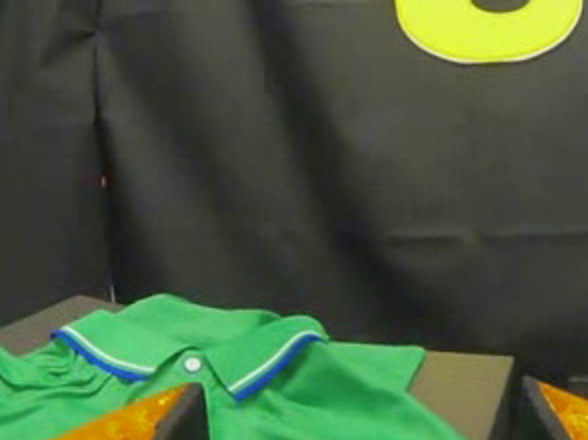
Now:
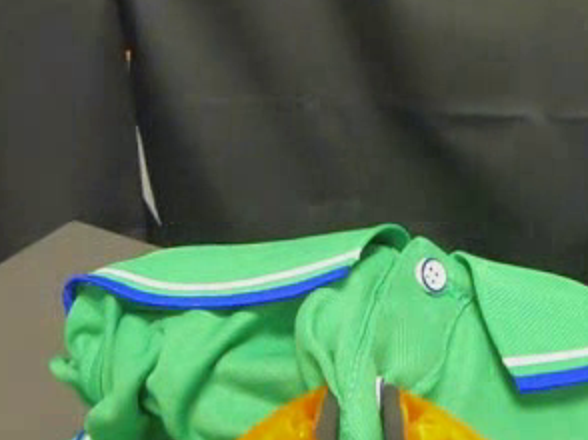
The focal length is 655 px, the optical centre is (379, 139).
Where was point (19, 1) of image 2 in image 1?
[10, 119]
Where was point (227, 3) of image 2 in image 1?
[193, 136]
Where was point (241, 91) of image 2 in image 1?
[202, 216]
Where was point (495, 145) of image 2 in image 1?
[431, 262]
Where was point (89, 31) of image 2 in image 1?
[68, 153]
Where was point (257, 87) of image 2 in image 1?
[217, 213]
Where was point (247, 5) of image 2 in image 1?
[211, 138]
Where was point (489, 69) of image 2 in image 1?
[424, 195]
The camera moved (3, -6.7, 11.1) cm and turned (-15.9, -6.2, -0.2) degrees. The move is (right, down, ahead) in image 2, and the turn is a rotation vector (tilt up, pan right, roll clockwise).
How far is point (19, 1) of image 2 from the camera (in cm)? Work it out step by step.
Match in image 1: (10, 119)
Lens distortion: too large to triangulate
Estimated depth ≈ 76.2 cm
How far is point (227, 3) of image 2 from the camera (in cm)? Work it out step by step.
Match in image 1: (193, 136)
Lens distortion: too large to triangulate
Estimated depth ≈ 90.0 cm
